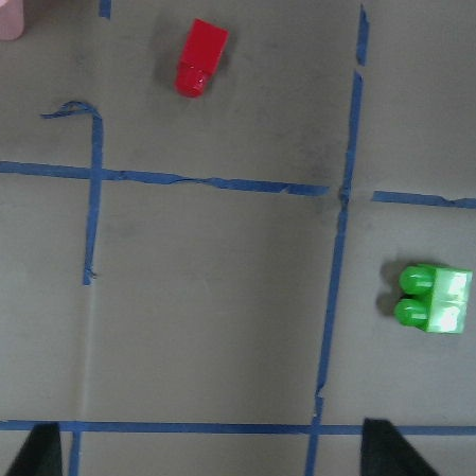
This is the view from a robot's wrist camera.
- What's the depth of the green block in this frame (centimetres)?
- 46.4 centimeters
- Sideways, where's the green block compared to the fingertips (centimetres)?
- Right 23.2 centimeters
